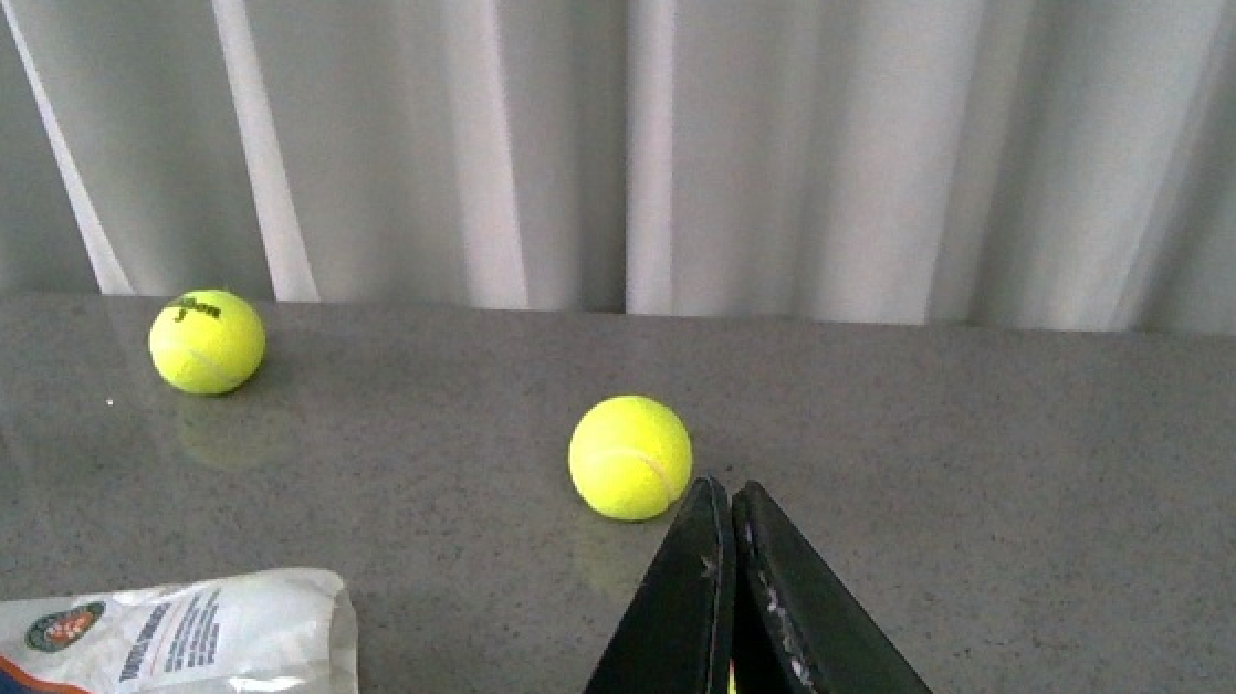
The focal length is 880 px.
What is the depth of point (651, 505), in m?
0.47
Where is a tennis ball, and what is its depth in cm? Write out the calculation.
Position in the image: (631, 451)
Endpoints: (630, 396), (630, 520)
Span in pixels = 520 - 396 = 124 px
Physical span ~ 6.7 cm
Distance from the camera = focal length * physical span / span in pixels = 880 * 6.7 / 124 = 47.5 cm
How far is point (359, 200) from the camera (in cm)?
67.7
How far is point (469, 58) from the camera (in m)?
0.59
